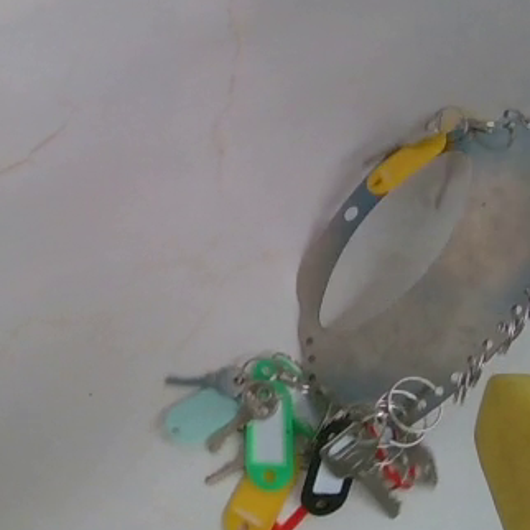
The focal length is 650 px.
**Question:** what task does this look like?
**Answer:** Probably picking up or moving a metal holder with bunches of tagged items on it.

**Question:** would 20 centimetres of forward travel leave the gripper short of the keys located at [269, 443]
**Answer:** no

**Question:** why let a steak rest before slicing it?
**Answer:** Resting helps the meat hold on to its juices when you cut it.

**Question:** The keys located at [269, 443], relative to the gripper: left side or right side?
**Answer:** right

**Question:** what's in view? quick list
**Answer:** keys, colored tags, metal rings, curved metal piece with chain, yellow object at edge

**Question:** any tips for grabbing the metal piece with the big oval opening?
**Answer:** Grip it by the solid band and lift slowly so the hanging parts don't swing or snag.

